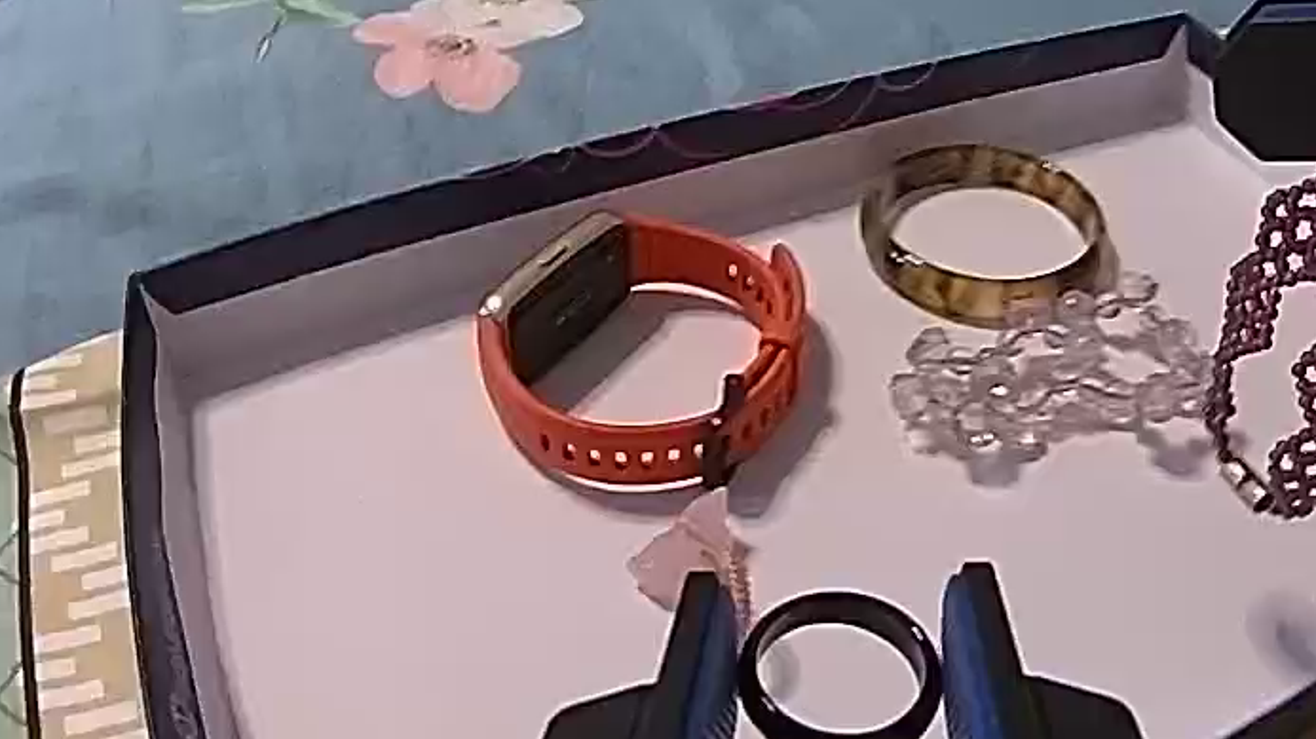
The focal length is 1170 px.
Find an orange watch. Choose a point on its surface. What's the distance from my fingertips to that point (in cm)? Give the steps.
Where the fingertips would meet: at (832, 611), depth ~ 13.1 cm
Orange watch: at (561, 295), depth ~ 24.4 cm
Forward = object depth - fingertip depth = 24.4 - 13.1 = 11.3 cm
Right of the fingertips ~ -5.8 cm
Down from the fingertips ~ -3.7 cm
Straight-line distance = sqrt(forward**2 + right**2 + down**2) = sqrt(11.3**2 + (-5.8)**2 + (-3.7)**2) = 13.2 cm
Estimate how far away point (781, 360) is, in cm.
23.2
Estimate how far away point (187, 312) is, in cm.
23.4
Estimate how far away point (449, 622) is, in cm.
20.1
